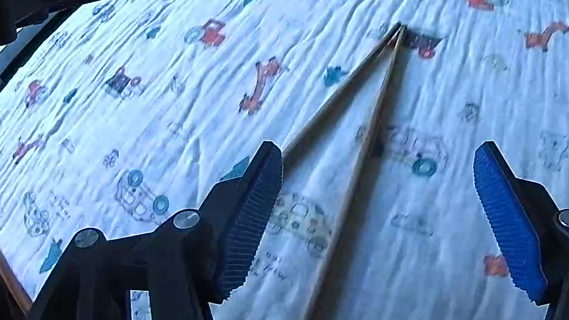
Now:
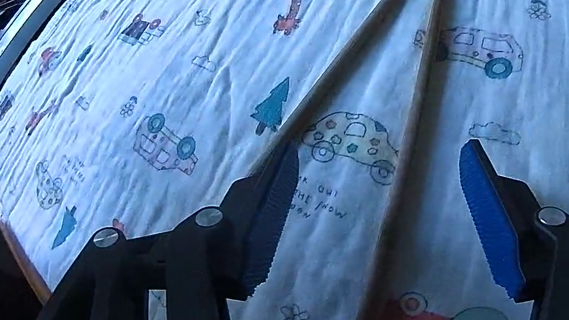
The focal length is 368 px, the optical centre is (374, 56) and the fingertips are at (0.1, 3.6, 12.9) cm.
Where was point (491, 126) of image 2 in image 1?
[410, 218]
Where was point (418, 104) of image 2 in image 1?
[351, 194]
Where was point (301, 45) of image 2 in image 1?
[261, 127]
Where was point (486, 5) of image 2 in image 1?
[424, 106]
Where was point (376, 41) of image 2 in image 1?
[325, 132]
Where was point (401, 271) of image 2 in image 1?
out of view
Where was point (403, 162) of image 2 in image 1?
[334, 242]
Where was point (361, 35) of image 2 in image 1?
[313, 125]
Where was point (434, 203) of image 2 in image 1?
[357, 276]
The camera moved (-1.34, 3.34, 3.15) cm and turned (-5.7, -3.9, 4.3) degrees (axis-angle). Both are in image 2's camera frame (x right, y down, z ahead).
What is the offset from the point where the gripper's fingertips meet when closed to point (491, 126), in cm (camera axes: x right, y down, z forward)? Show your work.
In image 1: (410, 218)
Lens distortion: significant, but it mostly cancels in the depth
Corrected for the turn = (410, 218) rotated by (5.7, 3.9, -4.3) degrees = (444, 173)
Disparity in x = 444 − 491 = -47 px
Pixels from centre = 444 − 374 = 70 px
Depth = (focal length × move right − pixels from centre × move ahead) / disparity = (368 × (-1.34) − 70 × 3.15) / (-47) = (-493.12 − 220.5) / (-47) = -713.62 / (-47) = 15.2 cm
Right of the camera ≈ 5.1 cm
Down from the camera ≈ 3.1 cm
From the fingertips = (right, down, depth) − fingertips = (5.1, 3.1, 15.2) − (0.1, 3.6, 12.9) = (5.0, -0.5, 2.3) cm
Would closing now pinch that exact spot? no
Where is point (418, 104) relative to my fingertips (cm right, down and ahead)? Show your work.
In image 1: (351, 194)
Lens distortion: too large to triangulate
Depth ≈ 15.6 cm
Right of the camera = (x − centre x) × depth / focal length = (418 − 374) × 15.6 / 368 = 1.9 cm
Down from the camera = (y − centre y) × depth / focal length = (104 − 56) × 15.6 / 368 = 2.0 cm
From the fingertips = (right, down, depth) − fingertips = (1.9, 2.0, 15.6) − (0.1, 3.6, 12.9) = (1.8, -1.6, 2.7) cm
Would closing now pinch that exact spot? no
